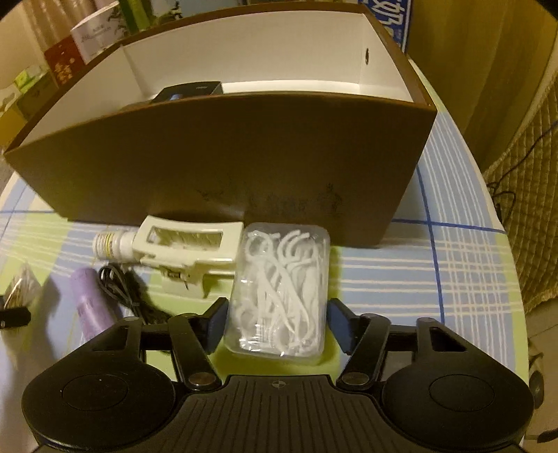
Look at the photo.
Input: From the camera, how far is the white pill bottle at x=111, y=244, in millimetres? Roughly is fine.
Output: 181 millimeters
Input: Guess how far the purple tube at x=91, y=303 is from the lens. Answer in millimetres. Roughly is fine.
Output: 156 millimeters
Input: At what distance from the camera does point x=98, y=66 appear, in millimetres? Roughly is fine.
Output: 226 millimeters
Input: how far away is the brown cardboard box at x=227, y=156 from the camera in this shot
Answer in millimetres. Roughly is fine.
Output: 124 millimeters
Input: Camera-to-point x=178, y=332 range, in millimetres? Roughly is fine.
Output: 81 millimeters
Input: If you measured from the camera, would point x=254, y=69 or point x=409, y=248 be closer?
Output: point x=409, y=248
